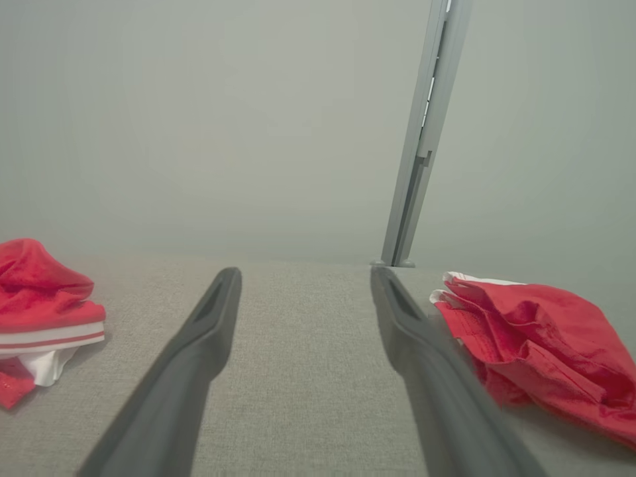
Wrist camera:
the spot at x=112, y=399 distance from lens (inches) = 9.1
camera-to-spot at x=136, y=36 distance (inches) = 21.9
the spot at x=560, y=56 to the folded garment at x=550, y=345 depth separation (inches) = 15.1
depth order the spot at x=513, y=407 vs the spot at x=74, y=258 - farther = spot at x=74, y=258
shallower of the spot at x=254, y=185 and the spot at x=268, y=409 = spot at x=268, y=409
